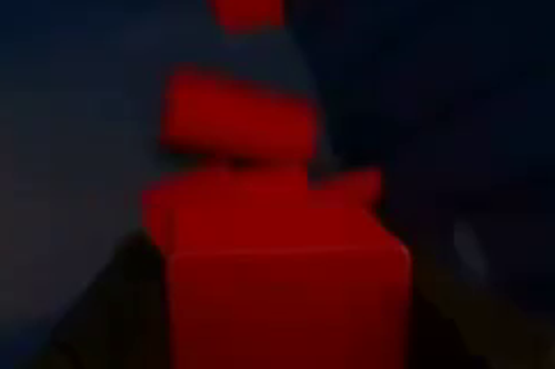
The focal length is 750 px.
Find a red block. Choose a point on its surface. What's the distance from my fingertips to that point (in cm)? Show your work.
Where the fingertips would meet: pixel (273, 274), depth: about 10.9 cm
Red block: pixel (230, 120), depth: about 30.0 cm
Ahead = object depth - fingertip depth = 30.0 - 10.9 = 19.1 cm
Right of the fingertips: about 0.1 cm
Down from the fingertips: about -2.9 cm
Total distance = sqrt(ahead^2 + right^2 + down^2) = sqrt(19.1^2 + 0.1^2 + (-2.9)^2) = 19.3 cm
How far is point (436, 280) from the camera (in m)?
0.09
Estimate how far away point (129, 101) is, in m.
0.31
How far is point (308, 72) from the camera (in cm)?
33.9
